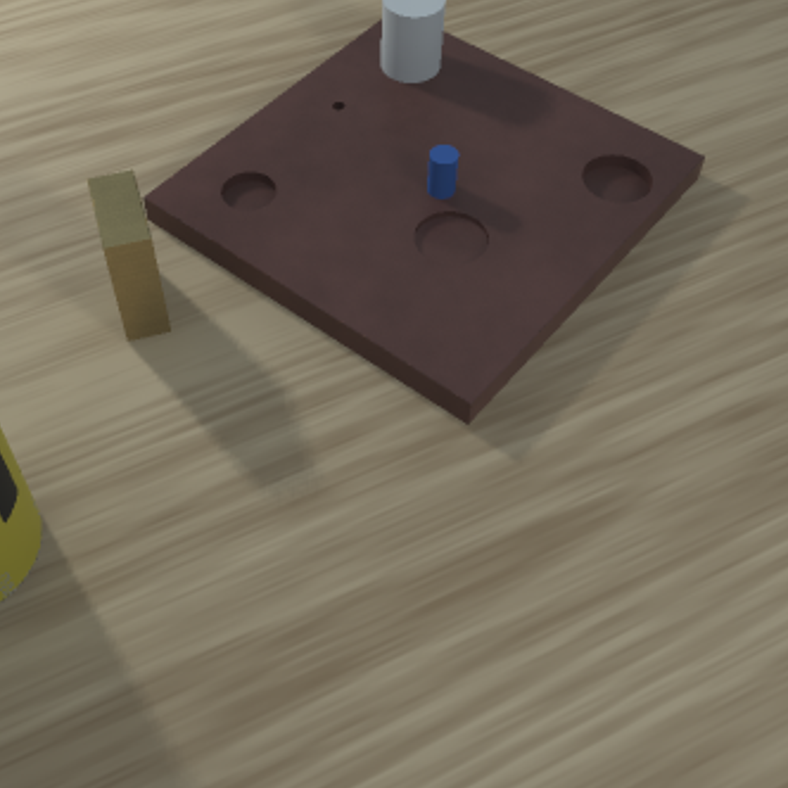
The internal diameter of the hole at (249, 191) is 2.9 cm.
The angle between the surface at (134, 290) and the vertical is 0°.
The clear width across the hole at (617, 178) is 3.6 cm.
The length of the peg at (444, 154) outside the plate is 2.3 cm.
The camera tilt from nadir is 37°.
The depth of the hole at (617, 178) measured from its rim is 0.8 cm.
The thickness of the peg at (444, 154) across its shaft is 1.4 cm.
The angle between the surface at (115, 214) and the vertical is 90°.
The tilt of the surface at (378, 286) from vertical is 90°.
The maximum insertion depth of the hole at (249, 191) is 0.6 cm.
